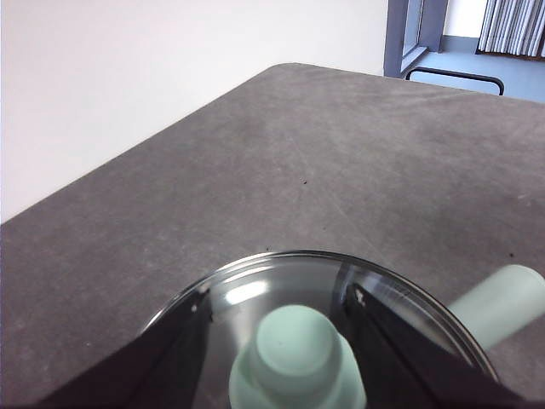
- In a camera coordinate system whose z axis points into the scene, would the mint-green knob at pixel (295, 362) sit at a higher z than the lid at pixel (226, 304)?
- No.
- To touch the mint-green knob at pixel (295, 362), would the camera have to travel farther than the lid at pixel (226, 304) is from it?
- No.
